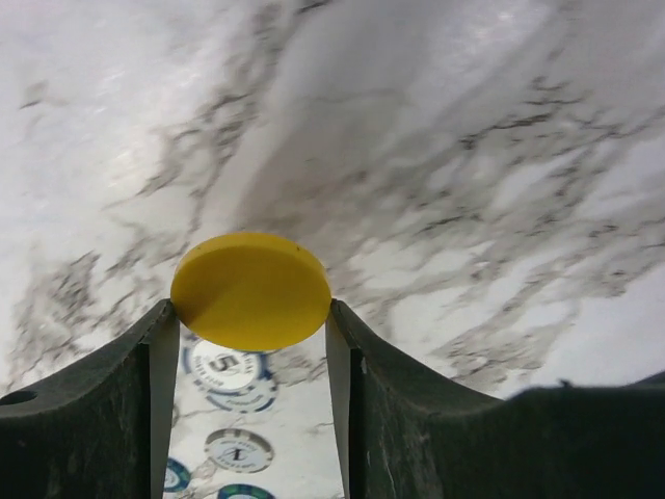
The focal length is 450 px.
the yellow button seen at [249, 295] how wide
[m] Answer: 0.049 m
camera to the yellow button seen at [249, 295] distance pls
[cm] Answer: 13.8 cm
